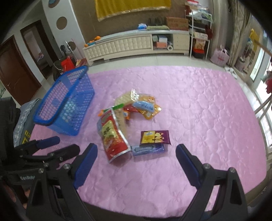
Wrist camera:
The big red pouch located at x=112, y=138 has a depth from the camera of 9.8 in.
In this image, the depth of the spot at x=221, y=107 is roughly 10.9 in.
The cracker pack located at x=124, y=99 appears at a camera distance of 12.4 in.
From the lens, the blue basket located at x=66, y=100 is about 9.3 in away.
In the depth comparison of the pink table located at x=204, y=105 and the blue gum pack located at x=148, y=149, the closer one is the blue gum pack.
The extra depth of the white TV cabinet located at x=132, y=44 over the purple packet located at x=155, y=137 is 39.6 in.
